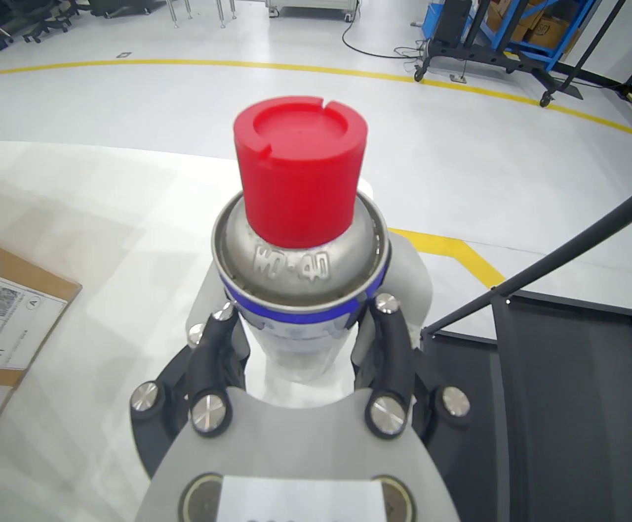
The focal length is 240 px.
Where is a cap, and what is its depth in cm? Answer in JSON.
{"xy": [299, 151], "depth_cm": 5.5}
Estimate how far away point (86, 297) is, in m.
0.239
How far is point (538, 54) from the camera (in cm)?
174.5
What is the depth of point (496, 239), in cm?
99.2
